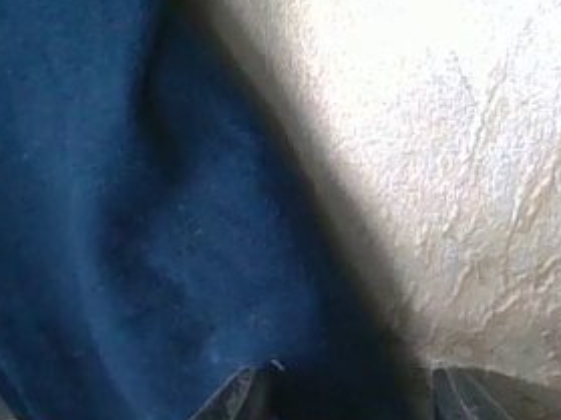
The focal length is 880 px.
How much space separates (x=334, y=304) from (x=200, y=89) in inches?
1.60

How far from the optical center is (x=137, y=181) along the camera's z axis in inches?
5.72

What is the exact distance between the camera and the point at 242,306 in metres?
0.15

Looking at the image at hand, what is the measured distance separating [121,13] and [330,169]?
40mm

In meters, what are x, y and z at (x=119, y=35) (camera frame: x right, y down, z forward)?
(-0.024, -0.026, 0.137)

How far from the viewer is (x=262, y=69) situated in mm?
143

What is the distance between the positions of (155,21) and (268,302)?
4.7cm

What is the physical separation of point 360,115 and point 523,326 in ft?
0.13

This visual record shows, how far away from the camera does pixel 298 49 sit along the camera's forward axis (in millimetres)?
135

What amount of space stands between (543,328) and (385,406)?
3.6cm

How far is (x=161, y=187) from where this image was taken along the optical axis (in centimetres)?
14.6

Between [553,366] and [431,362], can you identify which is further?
[431,362]

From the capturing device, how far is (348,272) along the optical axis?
0.500ft

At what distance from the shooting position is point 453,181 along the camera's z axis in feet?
0.41

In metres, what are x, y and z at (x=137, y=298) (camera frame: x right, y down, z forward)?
(-0.025, 0.016, 0.157)

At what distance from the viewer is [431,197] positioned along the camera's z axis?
0.428ft

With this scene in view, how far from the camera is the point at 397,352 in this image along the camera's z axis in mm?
153

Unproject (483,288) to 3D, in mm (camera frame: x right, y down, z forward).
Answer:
(31, 12, 131)
